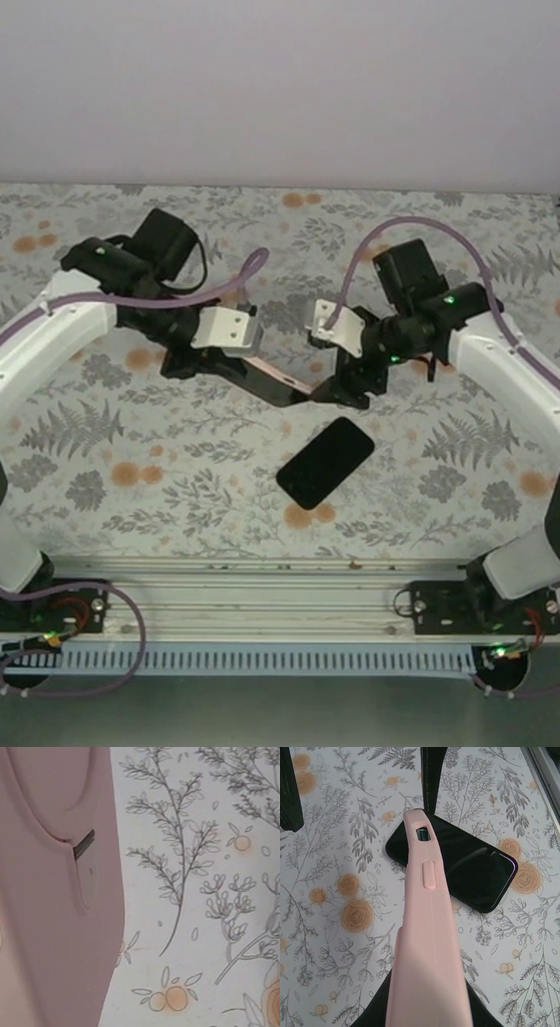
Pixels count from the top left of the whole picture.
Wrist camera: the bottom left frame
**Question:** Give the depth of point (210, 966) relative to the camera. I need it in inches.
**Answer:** 10.0 in

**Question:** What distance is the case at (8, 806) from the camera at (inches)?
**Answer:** 3.0 in

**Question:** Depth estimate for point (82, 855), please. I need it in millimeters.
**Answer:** 110 mm

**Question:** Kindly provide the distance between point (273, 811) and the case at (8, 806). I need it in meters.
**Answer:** 0.222 m

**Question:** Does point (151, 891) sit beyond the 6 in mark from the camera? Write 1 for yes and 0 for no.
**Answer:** 1

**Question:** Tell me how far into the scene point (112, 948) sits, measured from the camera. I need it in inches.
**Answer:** 5.2 in

